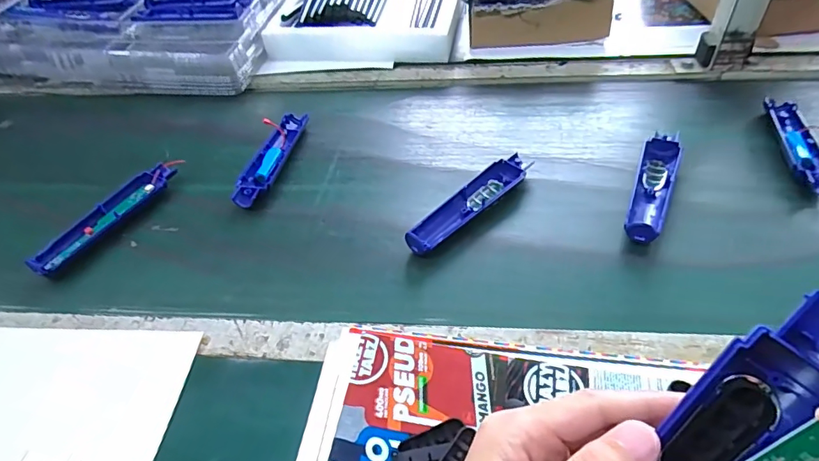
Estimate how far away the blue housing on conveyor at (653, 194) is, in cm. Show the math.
Edge pixels: (666, 134), (640, 243)
True size ≈ 11.5 cm
Size in pixels = √((666 - 640)² + (243 - 134)²) = 112 px
Focal length ≈ 490 px
Depth = focal length × true size / size in pixels = 490 × 11.5 / 112 = 50.3 cm
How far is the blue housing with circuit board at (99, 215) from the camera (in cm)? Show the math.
Edge pixels: (34, 272), (181, 159)
True size ≈ 20.3 cm
Size in pixels = √((181 - 34)² + (272 - 159)²) = 185 px
Depth = focal length × true size / size in pixels = 490 × 20.3 / 185 = 53.8 cm
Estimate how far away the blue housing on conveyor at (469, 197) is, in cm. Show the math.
Edge pixels: (411, 249), (521, 160)
True size ≈ 14.7 cm
Size in pixels = √((521 - 411)² + (249 - 160)²) = 141 px
Depth = focal length × true size / size in pixels = 490 × 14.7 / 141 = 51.1 cm
